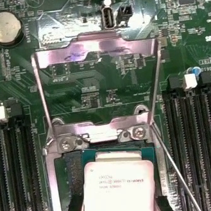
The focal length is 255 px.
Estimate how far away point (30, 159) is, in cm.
16.0
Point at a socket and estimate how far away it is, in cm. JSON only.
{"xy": [108, 18], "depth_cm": 15.9}
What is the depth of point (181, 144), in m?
0.17
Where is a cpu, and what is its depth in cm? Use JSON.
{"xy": [118, 196], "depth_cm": 15.3}
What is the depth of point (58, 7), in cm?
16.9
